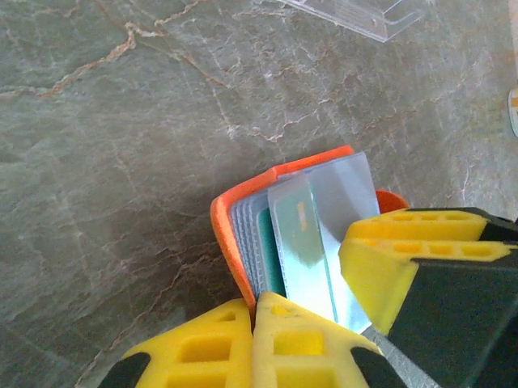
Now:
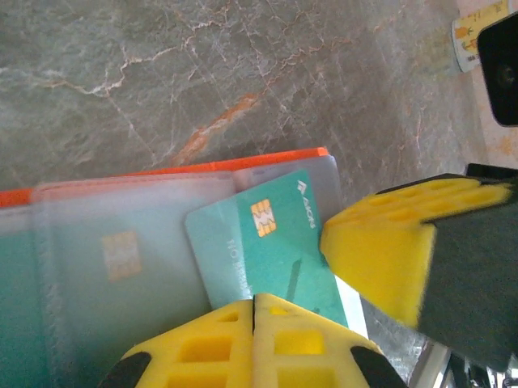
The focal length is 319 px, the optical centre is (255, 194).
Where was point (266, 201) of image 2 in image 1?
moved
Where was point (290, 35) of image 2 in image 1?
[374, 106]
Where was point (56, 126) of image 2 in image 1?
[254, 156]
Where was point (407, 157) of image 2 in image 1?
[452, 205]
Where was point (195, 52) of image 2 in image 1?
[318, 118]
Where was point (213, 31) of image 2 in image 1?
[329, 104]
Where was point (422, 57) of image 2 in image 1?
[476, 123]
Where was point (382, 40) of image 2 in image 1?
[441, 108]
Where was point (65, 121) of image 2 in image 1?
[257, 154]
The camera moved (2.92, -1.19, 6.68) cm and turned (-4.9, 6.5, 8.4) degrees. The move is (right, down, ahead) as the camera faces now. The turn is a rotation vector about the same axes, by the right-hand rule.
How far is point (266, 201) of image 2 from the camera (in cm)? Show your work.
In image 1: it moved, so can't triangulate
Depth ≈ 10.7 cm
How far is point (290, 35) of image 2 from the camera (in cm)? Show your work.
In image 1: (374, 106)
Lens distortion: small
With the camera's turn undone = (374, 106) rotated by (4.9, -6.5, -8.4) degrees = (321, 65)
Disparity in x = 321 - 290 = 31 px
Pixels from centre = 321 - 255 = 66 px
Depth = (focal length × move right - pixels from centre × move ahead) / disparity = (319 × 2.92 - 66 × 6.68) / 31 = (931.48 - 440.88) / 31 = 490.6 / 31 = 15.8 cm
